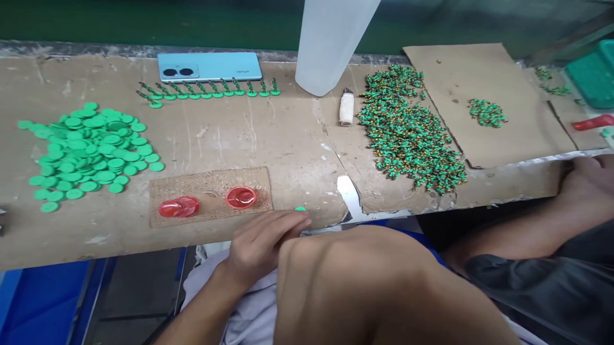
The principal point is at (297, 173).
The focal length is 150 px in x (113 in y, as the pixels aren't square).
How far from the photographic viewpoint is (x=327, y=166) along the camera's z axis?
0.818 ft

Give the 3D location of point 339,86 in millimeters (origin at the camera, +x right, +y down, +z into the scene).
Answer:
(81, -225, 291)

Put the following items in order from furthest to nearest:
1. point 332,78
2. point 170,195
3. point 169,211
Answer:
point 332,78 → point 170,195 → point 169,211

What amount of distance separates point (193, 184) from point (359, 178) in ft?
0.837

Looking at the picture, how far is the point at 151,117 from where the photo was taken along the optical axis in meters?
0.232

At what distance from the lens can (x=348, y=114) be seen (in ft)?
0.863

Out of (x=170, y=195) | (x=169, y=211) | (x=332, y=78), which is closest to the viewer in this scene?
(x=169, y=211)

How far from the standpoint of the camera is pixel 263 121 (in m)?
0.255

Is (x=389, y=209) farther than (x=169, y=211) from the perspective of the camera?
Yes

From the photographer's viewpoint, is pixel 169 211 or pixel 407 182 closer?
pixel 169 211

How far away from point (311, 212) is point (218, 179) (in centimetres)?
15.3

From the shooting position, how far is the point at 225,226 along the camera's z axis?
212 mm

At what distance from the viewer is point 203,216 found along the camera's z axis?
0.683 ft

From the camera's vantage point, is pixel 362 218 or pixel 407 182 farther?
pixel 407 182

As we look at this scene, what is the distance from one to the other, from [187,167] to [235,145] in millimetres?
83

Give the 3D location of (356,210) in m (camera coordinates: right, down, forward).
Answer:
(0.094, 0.077, 0.239)

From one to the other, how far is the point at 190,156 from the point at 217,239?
0.167m

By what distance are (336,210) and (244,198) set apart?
0.465ft

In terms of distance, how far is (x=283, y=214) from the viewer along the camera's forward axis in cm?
16.7

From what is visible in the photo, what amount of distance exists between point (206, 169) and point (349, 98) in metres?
0.296

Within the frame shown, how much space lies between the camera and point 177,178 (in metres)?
0.215

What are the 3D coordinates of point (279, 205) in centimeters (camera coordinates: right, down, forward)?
(-2.8, 6.3, 22.7)

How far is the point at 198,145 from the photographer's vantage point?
9.15 inches
